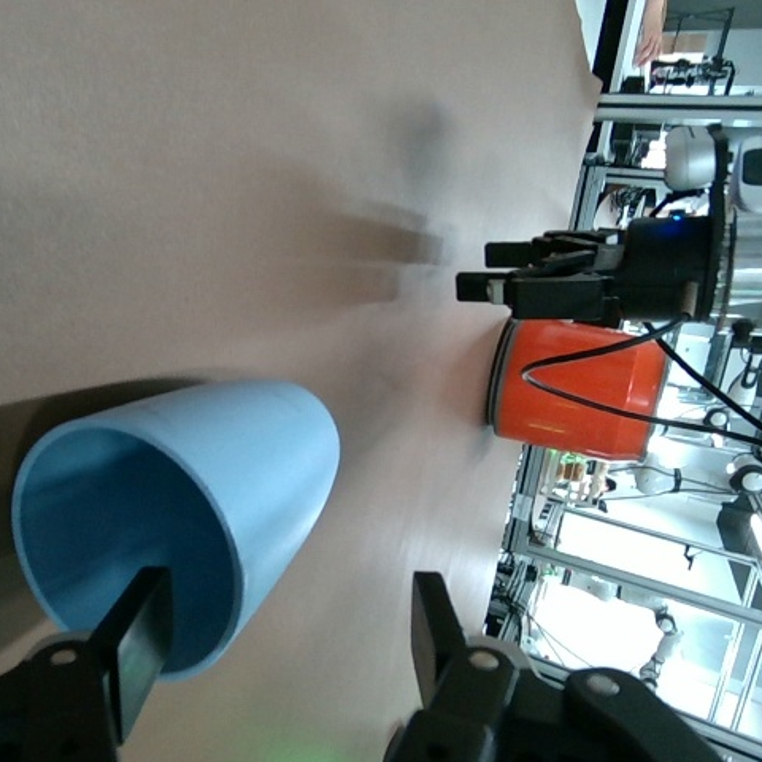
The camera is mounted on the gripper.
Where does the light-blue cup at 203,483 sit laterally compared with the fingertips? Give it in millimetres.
left 19

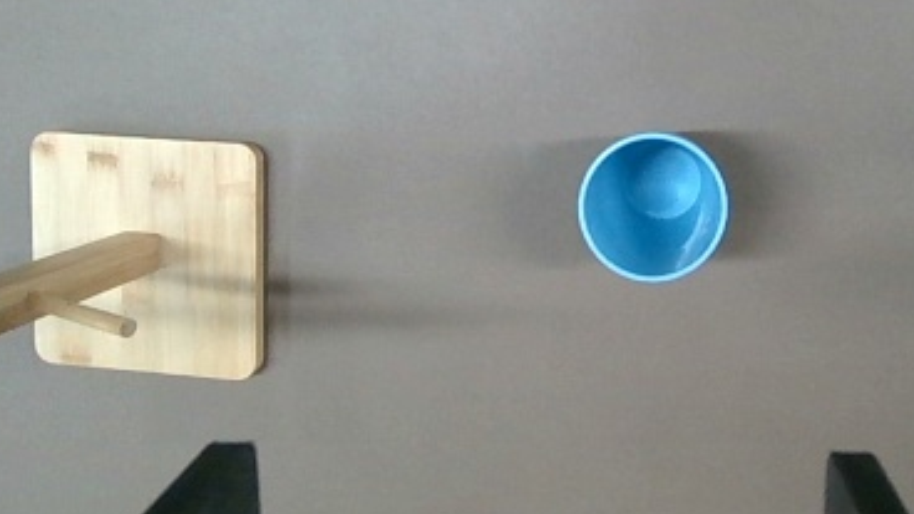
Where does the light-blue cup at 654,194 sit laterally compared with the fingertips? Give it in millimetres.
right 41

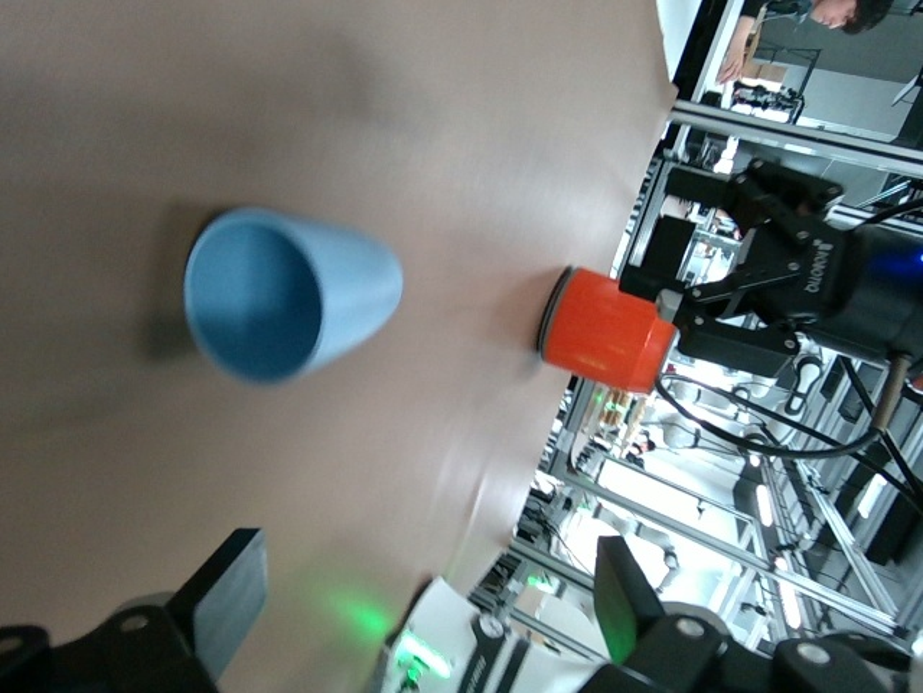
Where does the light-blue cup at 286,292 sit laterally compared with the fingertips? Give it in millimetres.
left 89

